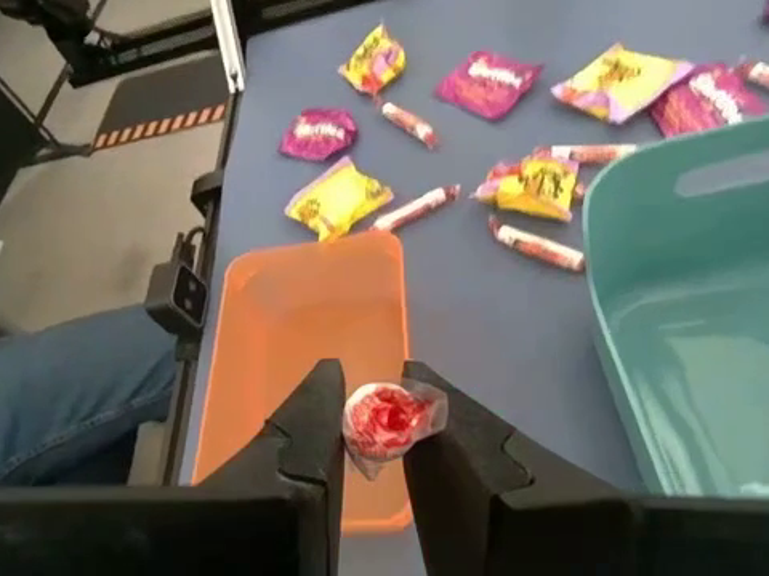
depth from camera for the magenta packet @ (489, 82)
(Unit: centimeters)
48.7
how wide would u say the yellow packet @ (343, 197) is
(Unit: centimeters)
6.8
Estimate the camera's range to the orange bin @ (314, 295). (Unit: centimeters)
40.0
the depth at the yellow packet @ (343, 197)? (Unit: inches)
17.4
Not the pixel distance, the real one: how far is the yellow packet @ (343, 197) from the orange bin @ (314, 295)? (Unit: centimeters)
9.5
